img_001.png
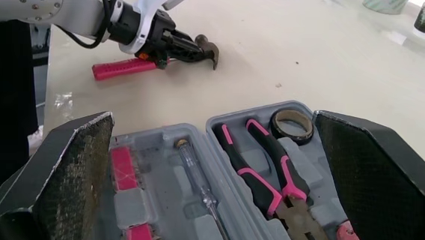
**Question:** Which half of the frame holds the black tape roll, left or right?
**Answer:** right

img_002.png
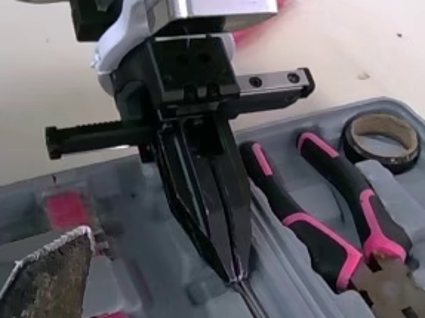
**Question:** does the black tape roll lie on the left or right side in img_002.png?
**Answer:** right

